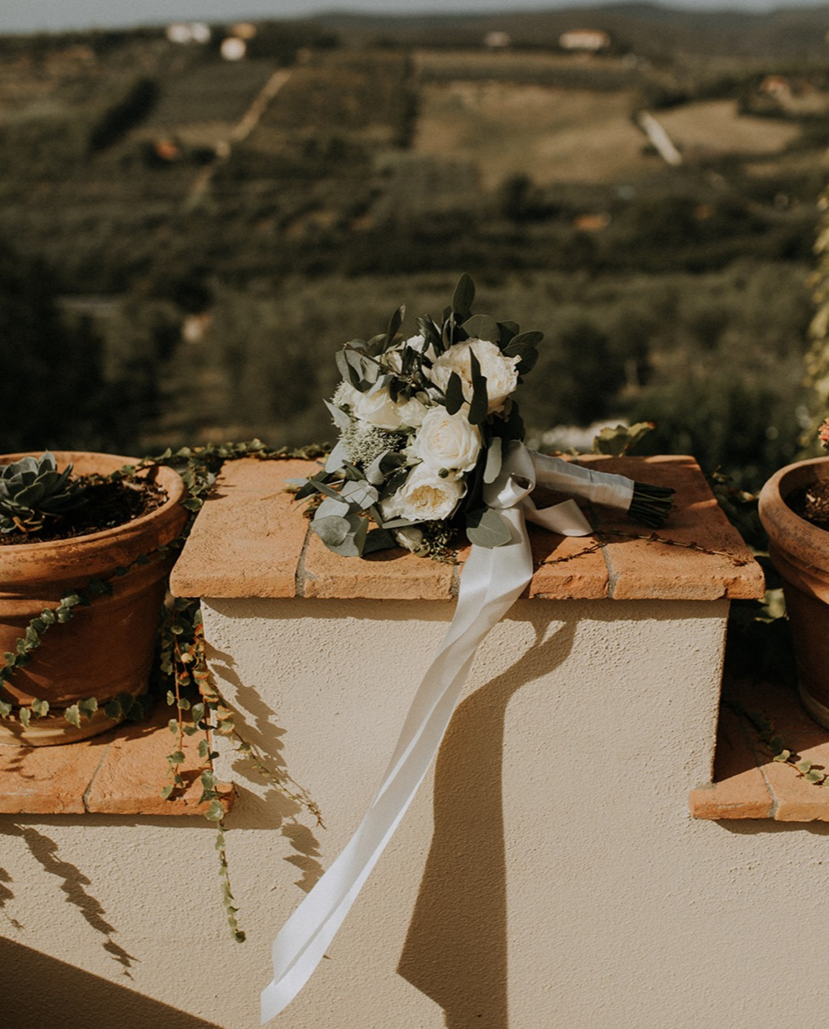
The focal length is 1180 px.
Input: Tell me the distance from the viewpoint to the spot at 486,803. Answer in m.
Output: 1.36 m
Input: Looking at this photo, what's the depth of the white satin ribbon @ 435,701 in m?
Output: 1.25 m
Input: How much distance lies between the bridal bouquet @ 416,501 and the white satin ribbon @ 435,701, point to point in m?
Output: 0.21 m
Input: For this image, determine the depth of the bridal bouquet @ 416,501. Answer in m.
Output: 1.23 m
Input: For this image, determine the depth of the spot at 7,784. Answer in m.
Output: 1.36 m
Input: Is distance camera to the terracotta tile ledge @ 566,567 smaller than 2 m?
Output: yes
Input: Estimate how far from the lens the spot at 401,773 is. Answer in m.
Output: 1.27 m
